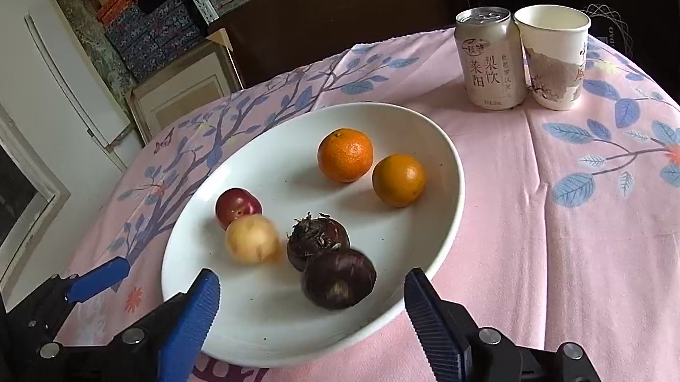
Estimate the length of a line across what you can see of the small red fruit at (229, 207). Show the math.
Physical size ≈ 3.7 cm
Edge pixels: (215, 214), (254, 197)
Size in the image = sqrt((254 - 215)^2 + (214 - 197)^2) = 43 px
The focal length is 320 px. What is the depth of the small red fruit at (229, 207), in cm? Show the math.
Depth = focal length * physical size / size in the image = 320 * 3.7 / 43 = 27.5 cm
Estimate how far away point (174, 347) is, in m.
0.07
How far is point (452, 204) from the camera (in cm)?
17.5
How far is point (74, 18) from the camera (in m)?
1.02
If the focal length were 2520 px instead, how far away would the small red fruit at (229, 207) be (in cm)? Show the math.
Depth = focal length * physical size / size in the image = 2520 * 3.7 / 43 = 216.8 cm
